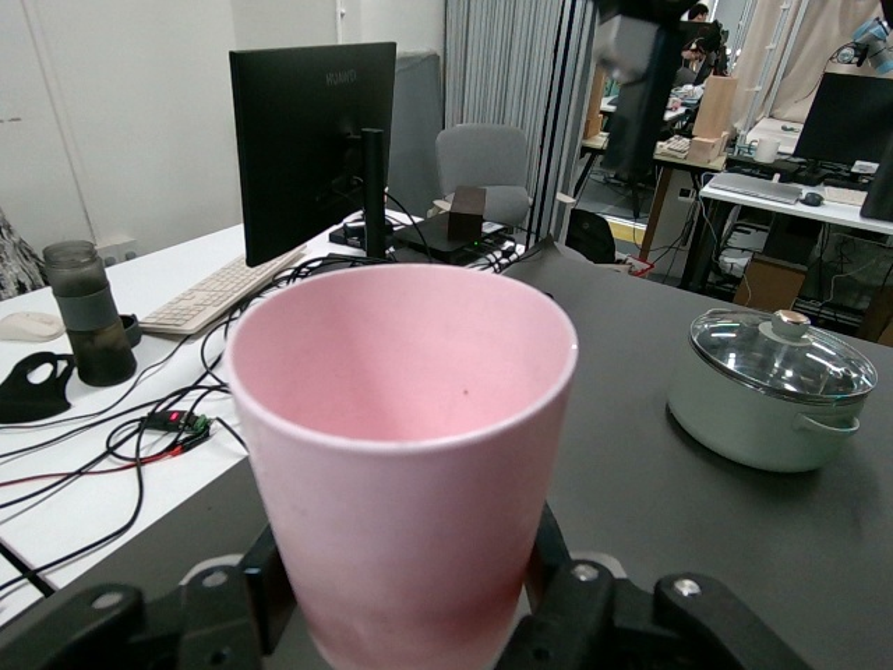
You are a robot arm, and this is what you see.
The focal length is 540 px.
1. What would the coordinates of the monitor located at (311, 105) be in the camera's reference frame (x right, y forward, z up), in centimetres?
(-22.8, 88.2, 38.6)
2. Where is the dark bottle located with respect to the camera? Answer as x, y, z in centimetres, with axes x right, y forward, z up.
(-52.1, 74.5, 9.5)
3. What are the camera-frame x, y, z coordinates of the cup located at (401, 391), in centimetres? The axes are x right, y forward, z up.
(-1.4, 14.7, -1.4)
